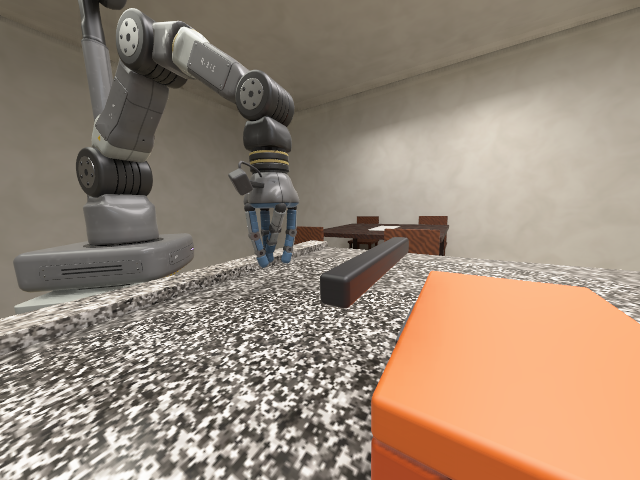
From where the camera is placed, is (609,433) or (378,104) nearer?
(609,433)

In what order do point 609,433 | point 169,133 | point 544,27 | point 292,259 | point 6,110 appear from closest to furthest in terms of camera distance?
point 609,433
point 292,259
point 6,110
point 544,27
point 169,133

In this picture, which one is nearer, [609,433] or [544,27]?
[609,433]

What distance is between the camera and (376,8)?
7.663 ft

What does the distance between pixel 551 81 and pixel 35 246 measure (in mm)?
6400

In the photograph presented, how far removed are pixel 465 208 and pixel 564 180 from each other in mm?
1091

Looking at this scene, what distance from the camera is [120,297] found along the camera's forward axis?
33.8 centimetres

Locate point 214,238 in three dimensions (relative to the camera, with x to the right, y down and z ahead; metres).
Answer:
(-2.042, -0.029, 4.402)

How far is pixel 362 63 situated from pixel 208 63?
374.8 centimetres

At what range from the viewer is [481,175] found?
3313 millimetres

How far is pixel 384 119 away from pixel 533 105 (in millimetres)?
1941

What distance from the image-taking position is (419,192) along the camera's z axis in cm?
377.7

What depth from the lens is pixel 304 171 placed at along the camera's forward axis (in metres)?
4.908

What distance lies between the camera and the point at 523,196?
3.104 metres

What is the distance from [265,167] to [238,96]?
0.345ft

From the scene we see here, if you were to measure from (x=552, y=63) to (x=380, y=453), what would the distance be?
14.834ft

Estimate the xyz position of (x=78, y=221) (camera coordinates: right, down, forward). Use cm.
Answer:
(-300.2, -23.0, 282.6)

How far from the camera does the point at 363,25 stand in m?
2.552

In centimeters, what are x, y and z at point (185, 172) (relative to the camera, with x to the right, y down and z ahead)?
(-229.6, -115.2, 388.1)

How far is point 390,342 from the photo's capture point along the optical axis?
9.49 inches

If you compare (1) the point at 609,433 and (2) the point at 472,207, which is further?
(2) the point at 472,207

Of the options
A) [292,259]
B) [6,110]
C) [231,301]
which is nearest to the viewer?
[231,301]

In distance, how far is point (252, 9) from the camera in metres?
2.304
